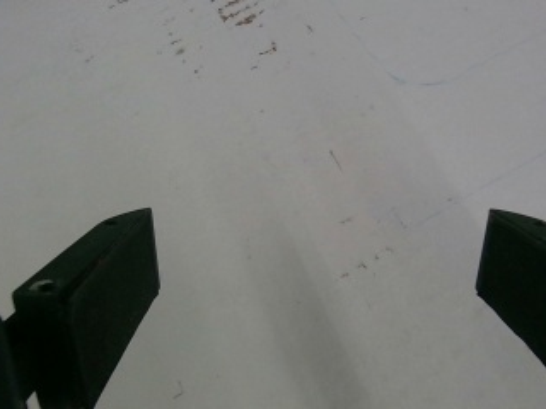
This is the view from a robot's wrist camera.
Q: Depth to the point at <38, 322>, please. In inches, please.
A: 2.5
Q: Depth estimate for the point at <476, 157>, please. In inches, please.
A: 8.7
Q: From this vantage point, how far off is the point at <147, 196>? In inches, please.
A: 9.1
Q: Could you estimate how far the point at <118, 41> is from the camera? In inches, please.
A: 10.9
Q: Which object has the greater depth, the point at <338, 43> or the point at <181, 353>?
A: point at <338, 43>
